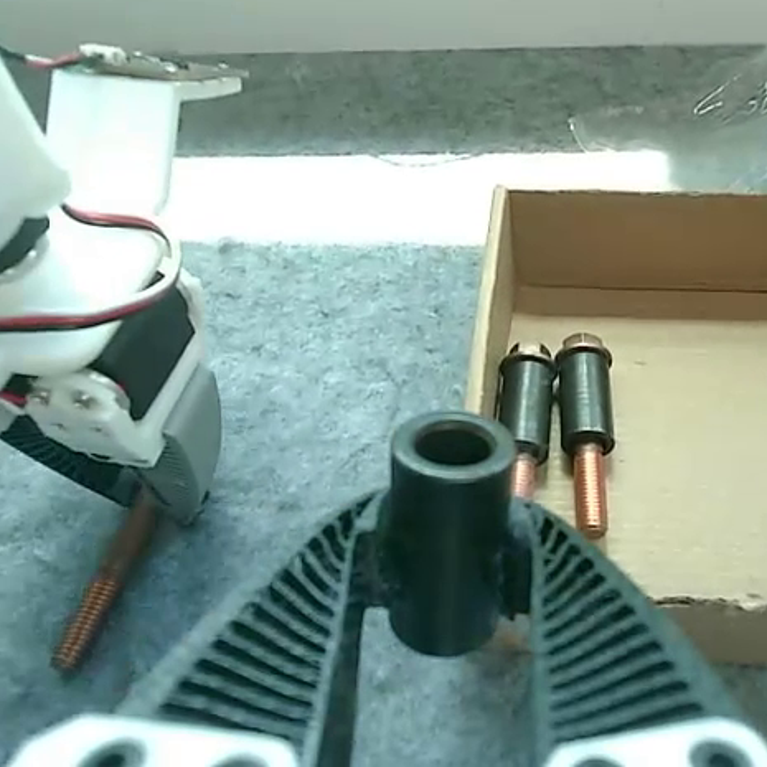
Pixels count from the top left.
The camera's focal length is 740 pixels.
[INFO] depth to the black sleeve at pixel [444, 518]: 10.1 cm
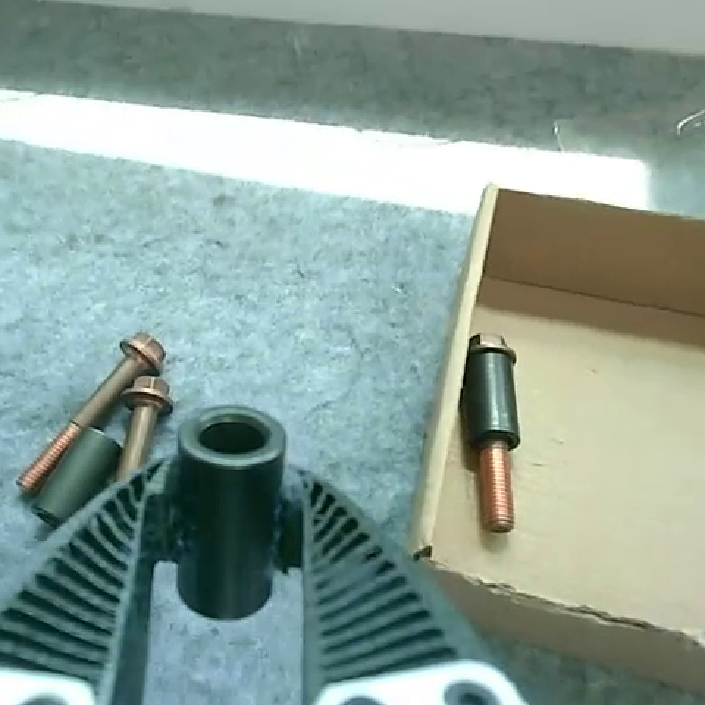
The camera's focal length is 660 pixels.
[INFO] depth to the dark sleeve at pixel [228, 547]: 11.4 cm
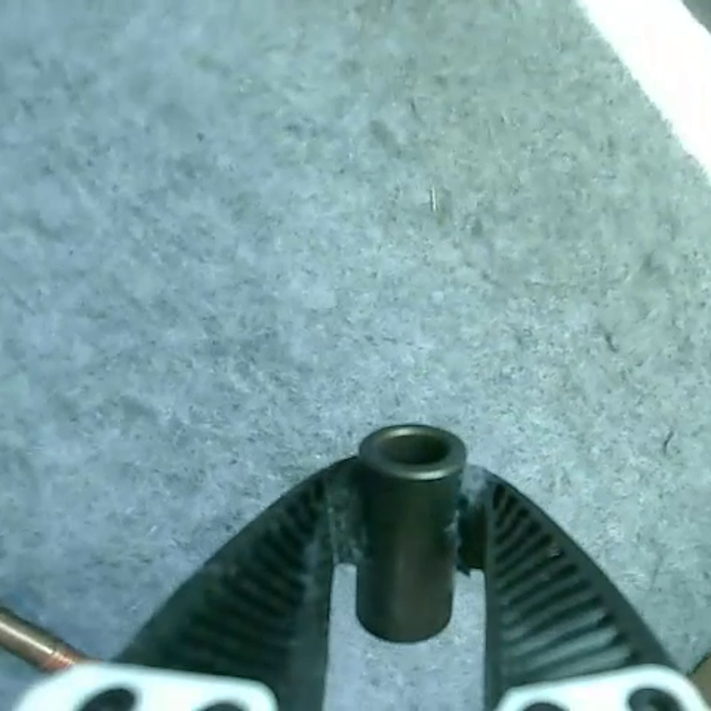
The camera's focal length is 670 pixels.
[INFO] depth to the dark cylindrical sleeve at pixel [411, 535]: 11.4 cm
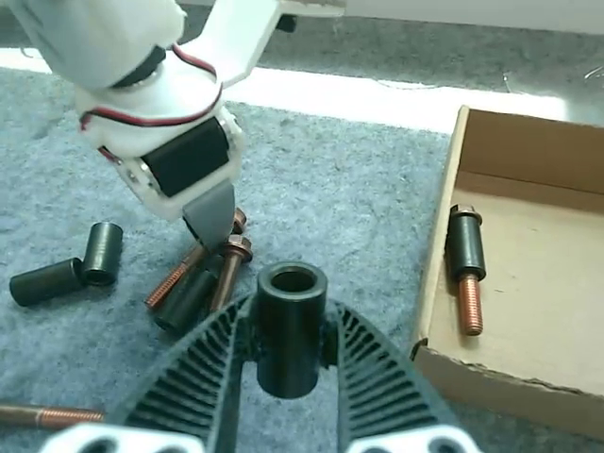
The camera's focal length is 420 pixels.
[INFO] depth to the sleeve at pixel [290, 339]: 11.3 cm
